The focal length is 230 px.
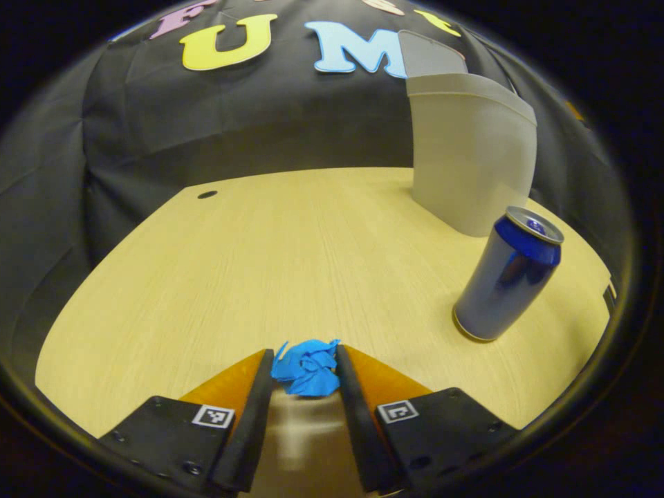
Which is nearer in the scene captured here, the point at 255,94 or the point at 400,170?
the point at 255,94

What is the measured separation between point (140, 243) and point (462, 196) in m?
0.58

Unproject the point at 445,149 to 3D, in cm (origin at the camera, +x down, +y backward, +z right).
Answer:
(-19.1, -31.0, 20.2)

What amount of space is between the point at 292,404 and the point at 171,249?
12.32 inches

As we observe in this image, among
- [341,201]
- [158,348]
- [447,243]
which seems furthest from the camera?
[341,201]

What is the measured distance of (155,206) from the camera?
64.0cm

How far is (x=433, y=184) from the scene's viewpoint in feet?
1.23

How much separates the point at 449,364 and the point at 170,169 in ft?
2.92

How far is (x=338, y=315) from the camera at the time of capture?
0.631 ft

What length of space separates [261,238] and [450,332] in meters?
0.27

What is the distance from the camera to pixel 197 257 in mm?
267

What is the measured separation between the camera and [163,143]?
0.51 meters

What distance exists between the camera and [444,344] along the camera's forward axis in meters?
0.16

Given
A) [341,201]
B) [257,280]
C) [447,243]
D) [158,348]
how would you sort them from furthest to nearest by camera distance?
[341,201] > [447,243] > [257,280] > [158,348]

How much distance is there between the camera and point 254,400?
7.5 cm

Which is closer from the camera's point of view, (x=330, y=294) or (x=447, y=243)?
(x=330, y=294)

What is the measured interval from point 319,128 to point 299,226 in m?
0.47

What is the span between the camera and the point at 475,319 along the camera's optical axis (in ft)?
0.52

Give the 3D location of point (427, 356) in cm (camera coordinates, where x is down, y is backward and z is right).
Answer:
(9.9, -15.3, 8.4)

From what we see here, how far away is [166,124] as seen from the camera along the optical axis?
18.43 inches

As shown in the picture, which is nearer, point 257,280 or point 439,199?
point 257,280

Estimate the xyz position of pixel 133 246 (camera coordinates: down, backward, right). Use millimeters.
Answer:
(-10, -294, -372)

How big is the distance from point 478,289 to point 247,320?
0.21 meters
